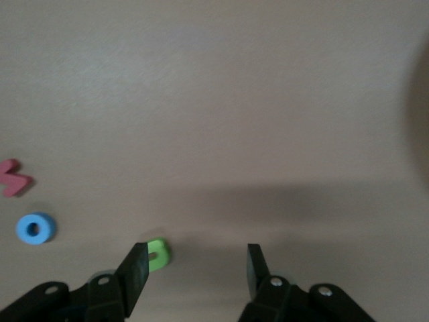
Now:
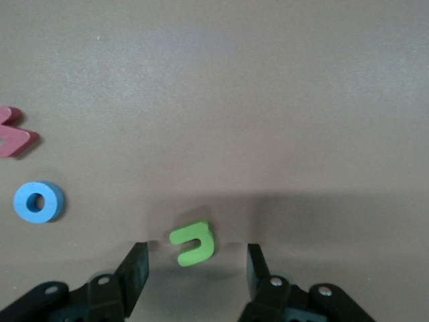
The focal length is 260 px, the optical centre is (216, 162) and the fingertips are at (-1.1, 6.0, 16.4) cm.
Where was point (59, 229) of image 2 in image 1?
[53, 246]
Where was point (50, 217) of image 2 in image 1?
[45, 238]
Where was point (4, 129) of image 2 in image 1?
[7, 177]
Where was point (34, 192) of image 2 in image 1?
[31, 222]
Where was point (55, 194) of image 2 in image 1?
[48, 222]
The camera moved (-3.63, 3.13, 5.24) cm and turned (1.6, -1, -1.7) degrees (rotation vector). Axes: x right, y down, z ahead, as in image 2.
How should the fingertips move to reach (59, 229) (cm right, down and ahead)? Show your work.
In image 1: (53, 246)
Lens distortion: small, but there's too little parallax to triangulate reliably
Depth by eye ≈ 16.0 cm
Right of the camera ≈ -9.8 cm
Down from the camera ≈ 4.2 cm
Offset = (right, down, depth) - fingertips = (-9.8, 4.2, 16.0) - (-1.1, 6.0, 16.4) = (-8.7, -1.8, -0.4) cm
Would the fingertips close on that exact spot? no
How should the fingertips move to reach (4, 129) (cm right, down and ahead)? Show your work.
In image 1: (7, 177)
Lens distortion: small
With the camera's turn undone = (7, 177) rotated by (-1.6, 1, 1.7) degrees = (14, 178)
Parallax in y = 178 - 129 = 49 px
Pixels from centre = 178 - 162 = 16 px
Depth = (focal length · move down - pixels from centre · move ahead) / parallax = (260 · 3.13 - 16 · 5.24) / 49 = (813.8 - 83.84) / 49 = 729.96 / 49 = 14.9 cm
Right of the camera ≈ -12.3 cm
Down from the camera ≈ -1.9 cm
Offset = (right, down, depth) - fingertips = (-12.3, -1.9, 14.9) - (-1.1, 6.0, 16.4) = (-11.2, -7.9, -1.5) cm
Would the fingertips close on that exact spot? no
